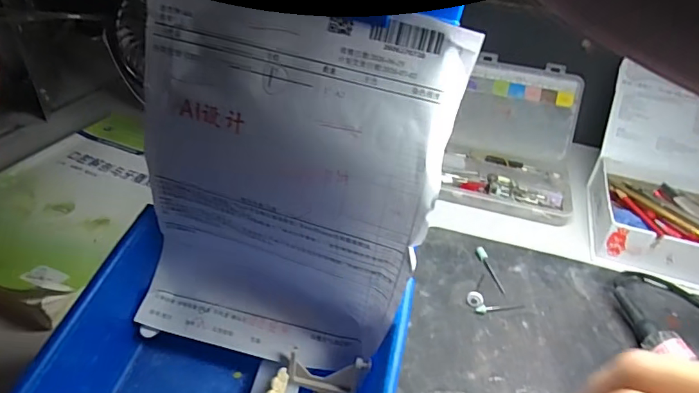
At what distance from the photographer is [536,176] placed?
21.67 inches

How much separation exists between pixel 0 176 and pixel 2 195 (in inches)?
1.34

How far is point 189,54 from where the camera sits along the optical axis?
0.712ft

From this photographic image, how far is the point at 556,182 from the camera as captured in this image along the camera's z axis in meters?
0.54

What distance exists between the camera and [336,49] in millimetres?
205

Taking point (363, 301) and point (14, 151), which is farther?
point (14, 151)

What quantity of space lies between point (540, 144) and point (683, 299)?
0.761ft

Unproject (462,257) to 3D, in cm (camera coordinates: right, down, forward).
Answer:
(10.3, 5.5, 43.2)

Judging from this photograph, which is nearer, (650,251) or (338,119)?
(338,119)

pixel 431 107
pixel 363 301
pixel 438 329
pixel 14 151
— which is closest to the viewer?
pixel 431 107

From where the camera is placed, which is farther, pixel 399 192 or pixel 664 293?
pixel 664 293

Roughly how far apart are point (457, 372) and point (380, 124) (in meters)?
0.21

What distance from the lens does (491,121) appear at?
1.931ft

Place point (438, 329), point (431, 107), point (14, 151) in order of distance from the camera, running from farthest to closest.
point (14, 151) > point (438, 329) > point (431, 107)

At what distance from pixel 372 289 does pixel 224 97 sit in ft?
0.40

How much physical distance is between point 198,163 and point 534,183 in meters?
0.41

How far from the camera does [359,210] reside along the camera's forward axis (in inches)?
8.54

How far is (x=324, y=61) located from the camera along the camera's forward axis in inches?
8.11

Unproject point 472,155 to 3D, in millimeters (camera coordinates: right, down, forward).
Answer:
(149, -49, 574)

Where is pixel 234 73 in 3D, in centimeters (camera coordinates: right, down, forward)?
(-5.2, -5.5, 21.3)

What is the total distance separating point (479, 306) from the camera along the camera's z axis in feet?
1.24

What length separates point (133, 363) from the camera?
270 mm

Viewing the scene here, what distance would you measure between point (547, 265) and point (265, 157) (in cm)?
31.7
